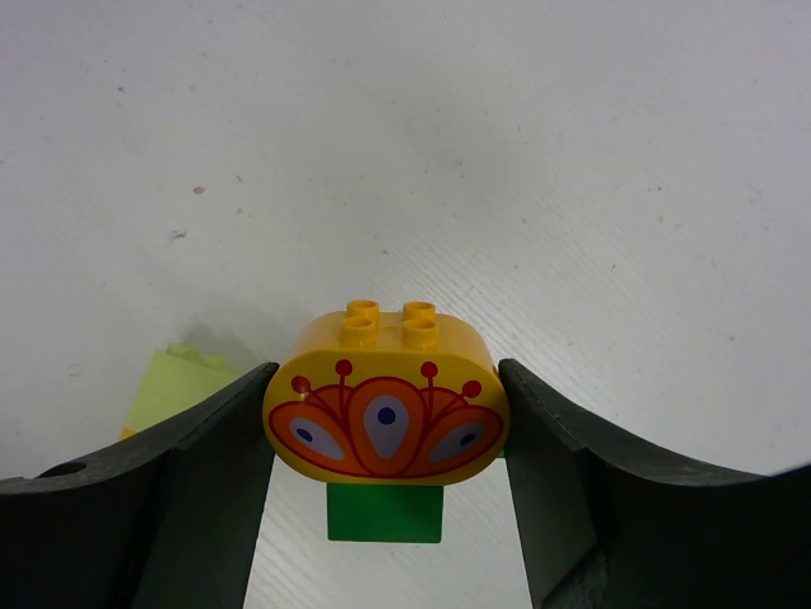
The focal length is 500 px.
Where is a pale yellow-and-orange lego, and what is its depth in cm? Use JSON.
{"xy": [384, 399], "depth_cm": 12.2}
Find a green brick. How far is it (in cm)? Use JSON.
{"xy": [364, 513], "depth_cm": 13.6}
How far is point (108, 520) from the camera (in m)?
0.063
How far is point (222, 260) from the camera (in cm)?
26.9
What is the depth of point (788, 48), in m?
0.326
